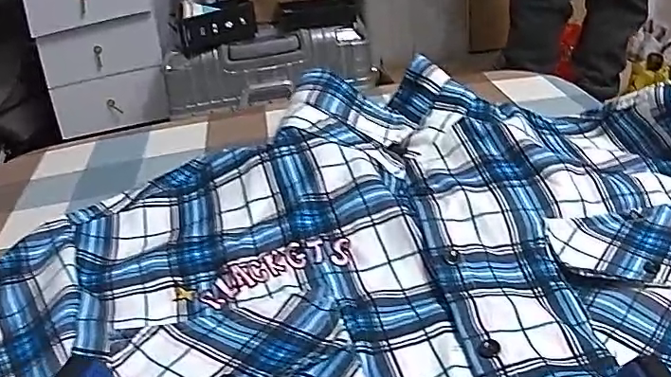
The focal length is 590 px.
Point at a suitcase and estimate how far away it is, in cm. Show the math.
Pixel: (250, 72)
Endpoints: (165, 82), (369, 47)
Size in pixels = √((369 - 165)² + (82 - 47)²) = 207 px
Physical size ≈ 44.4 cm
Depth = focal length · physical size / size in pixels = 590 · 44.4 / 207 = 126.6 cm
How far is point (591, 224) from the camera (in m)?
0.363
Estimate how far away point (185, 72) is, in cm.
118.1
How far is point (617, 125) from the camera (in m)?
0.468
